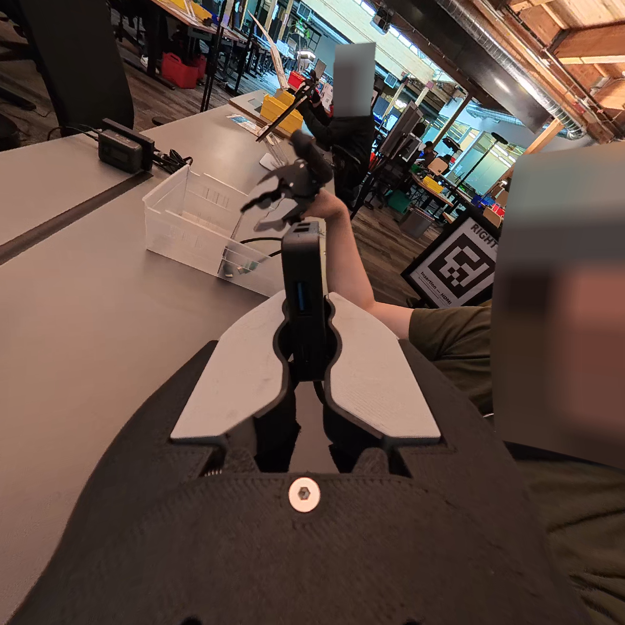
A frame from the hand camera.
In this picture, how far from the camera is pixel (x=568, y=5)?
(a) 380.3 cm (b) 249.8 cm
a

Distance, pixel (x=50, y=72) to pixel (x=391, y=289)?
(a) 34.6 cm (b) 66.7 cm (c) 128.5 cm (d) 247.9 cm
d

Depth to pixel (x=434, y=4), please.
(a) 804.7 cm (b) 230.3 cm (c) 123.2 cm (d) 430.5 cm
d

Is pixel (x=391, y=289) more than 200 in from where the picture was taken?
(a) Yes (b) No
b

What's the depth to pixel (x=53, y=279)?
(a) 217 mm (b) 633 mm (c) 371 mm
c

